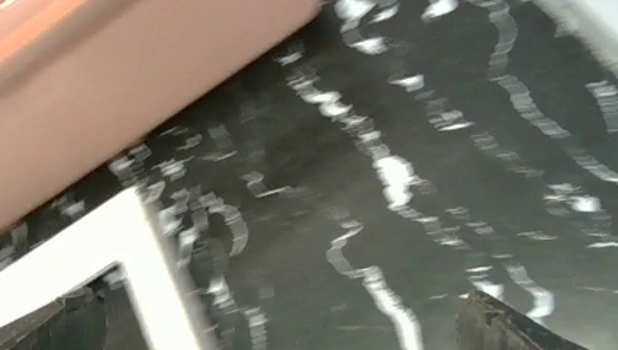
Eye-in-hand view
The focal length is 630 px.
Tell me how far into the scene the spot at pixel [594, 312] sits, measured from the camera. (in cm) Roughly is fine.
25 cm
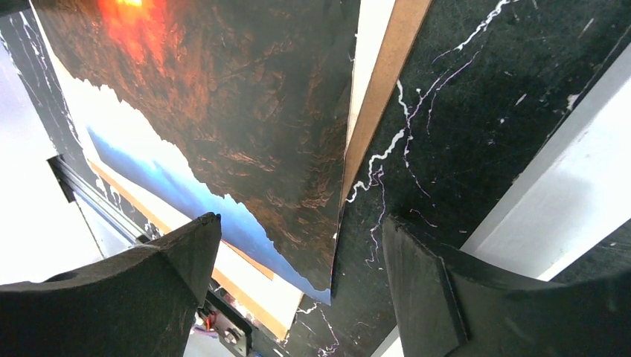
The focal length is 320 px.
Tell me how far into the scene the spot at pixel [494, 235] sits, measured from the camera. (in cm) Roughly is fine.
12 cm
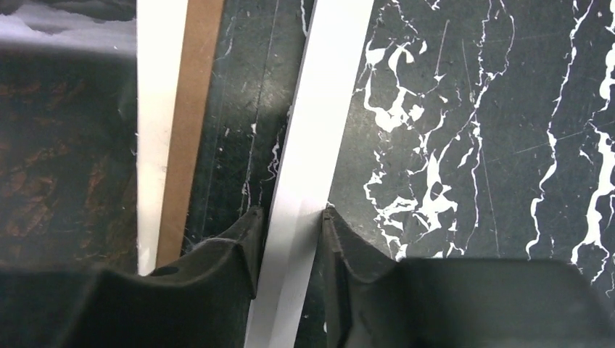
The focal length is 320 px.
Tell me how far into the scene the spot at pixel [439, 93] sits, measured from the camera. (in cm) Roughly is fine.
15 cm
